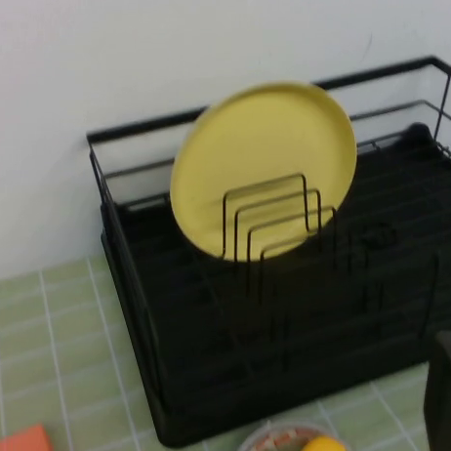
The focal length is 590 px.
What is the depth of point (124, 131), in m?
0.649
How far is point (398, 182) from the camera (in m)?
0.746
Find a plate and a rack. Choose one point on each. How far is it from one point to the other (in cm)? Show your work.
Plate: pixel (263, 157), depth ≈ 60.1 cm
Rack: pixel (160, 373), depth ≈ 46.4 cm
Difference across the image ≈ 20.4 cm
Depth difference = 60.1 - 46.4 = 13.7 cm
Straight-line distance = √(difference across the image² + depth difference²) = √(20.4² + 13.7²) = 24.6 cm
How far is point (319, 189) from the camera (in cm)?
62.6
